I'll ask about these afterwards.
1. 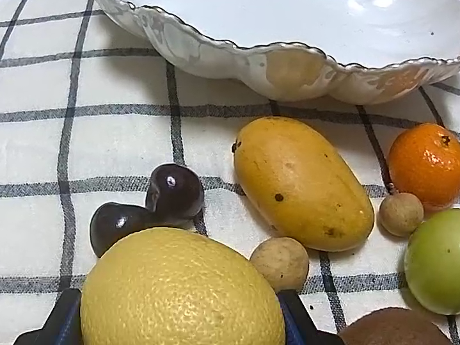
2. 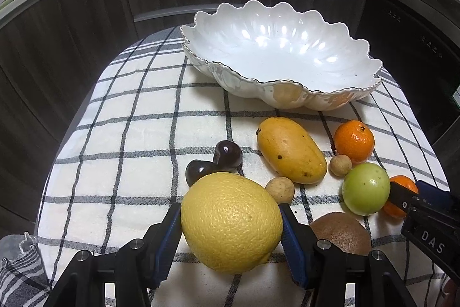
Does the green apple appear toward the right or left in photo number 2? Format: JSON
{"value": "right"}
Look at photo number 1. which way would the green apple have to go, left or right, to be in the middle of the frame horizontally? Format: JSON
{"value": "left"}
